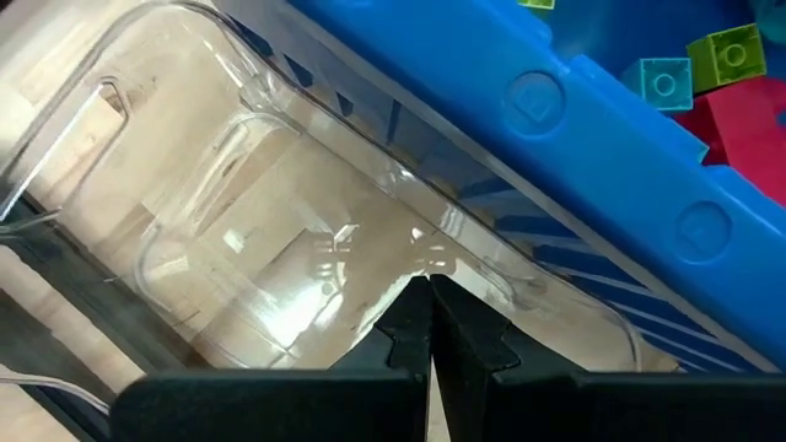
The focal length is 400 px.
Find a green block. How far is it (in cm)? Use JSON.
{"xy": [727, 54], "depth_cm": 24.3}
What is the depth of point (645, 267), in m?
0.07
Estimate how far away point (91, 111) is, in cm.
24.7
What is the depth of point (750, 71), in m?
0.24
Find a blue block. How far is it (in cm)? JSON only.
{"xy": [658, 79], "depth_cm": 23.8}
